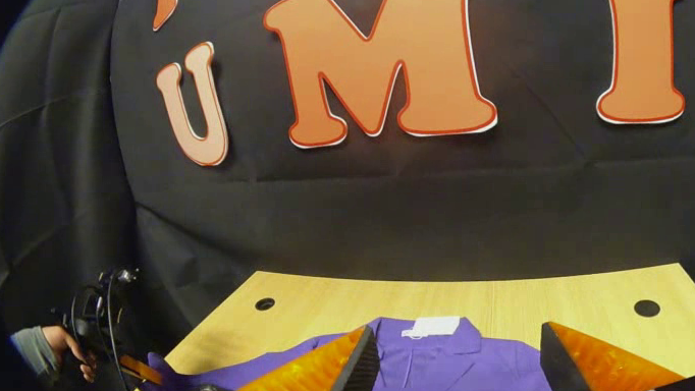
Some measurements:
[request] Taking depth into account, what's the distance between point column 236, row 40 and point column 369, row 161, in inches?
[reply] 14.3 inches
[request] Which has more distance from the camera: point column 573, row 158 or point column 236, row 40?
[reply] point column 236, row 40
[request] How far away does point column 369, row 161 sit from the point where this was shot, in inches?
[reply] 21.6 inches
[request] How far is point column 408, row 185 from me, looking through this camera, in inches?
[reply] 21.7 inches
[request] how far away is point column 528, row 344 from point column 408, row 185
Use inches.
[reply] 14.7 inches
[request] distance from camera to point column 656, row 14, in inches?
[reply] 8.7 inches
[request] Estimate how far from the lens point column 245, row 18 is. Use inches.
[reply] 19.4 inches
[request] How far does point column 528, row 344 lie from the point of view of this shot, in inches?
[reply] 16.8 inches
